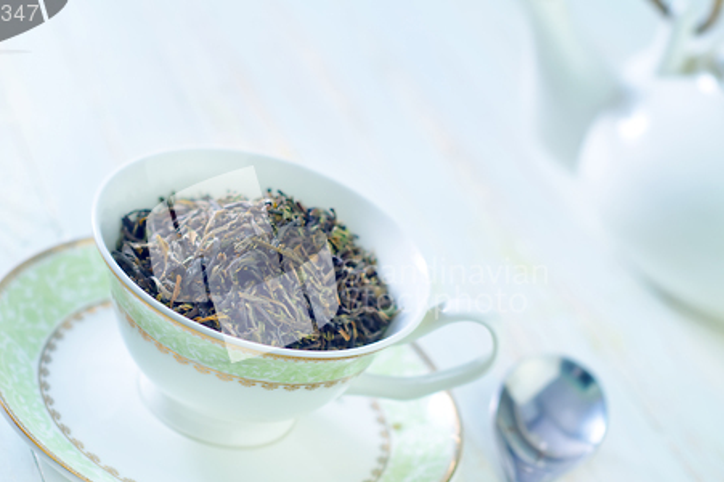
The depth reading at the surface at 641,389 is 14.8 in.
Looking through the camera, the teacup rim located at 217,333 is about 9.9 in away.
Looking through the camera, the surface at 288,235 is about 11.2 in away.
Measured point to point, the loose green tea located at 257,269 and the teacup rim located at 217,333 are 1.2 in apart.
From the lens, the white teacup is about 10.4 in away.
